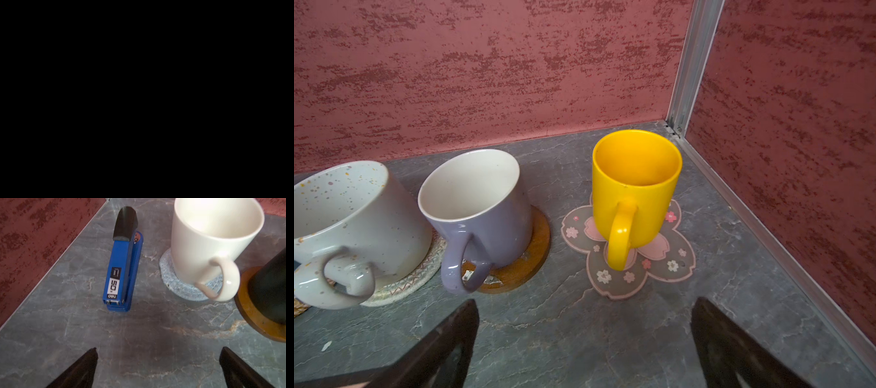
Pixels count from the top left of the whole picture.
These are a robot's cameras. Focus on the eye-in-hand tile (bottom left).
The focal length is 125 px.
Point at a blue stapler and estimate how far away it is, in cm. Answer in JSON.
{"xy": [122, 270], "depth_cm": 16.6}
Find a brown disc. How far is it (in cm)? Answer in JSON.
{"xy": [259, 325], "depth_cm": 16.6}
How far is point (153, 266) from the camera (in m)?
0.219
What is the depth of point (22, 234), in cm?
21.3
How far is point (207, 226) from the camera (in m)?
0.160
